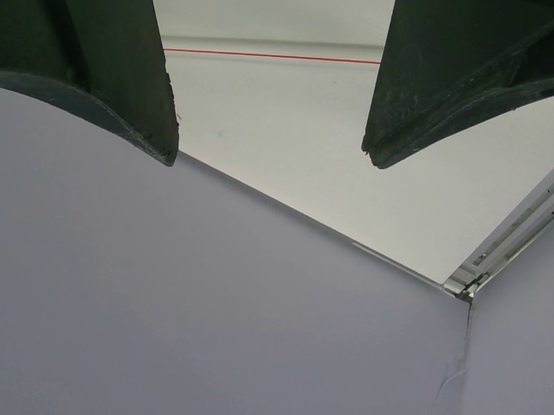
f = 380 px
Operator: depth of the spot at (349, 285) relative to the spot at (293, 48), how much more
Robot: approximately 0.097m
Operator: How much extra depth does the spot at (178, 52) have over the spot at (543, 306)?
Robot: approximately 0.127m
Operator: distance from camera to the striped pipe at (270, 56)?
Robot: approximately 0.514m
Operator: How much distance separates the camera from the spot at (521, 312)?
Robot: approximately 0.480m
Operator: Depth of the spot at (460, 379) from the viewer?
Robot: approximately 0.526m
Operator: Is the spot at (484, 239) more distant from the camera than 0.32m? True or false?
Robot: true
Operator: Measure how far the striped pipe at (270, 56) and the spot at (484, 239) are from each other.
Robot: approximately 0.396m
